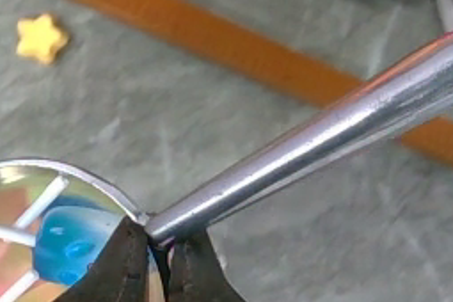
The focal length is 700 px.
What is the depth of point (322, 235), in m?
0.348
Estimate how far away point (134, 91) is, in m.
0.341
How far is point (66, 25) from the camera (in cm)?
33.9
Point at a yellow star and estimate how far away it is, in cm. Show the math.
Position in the image: (41, 38)
Opposite edges: (41, 63), (44, 15)
Span in pixels = sqrt((44 - 41)^2 + (63 - 15)^2) = 48 px
Actual span ≈ 2.2 cm
Distance from the camera = focal length * actual span / span in pixels = 700 * 2.2 / 48 = 32.1 cm
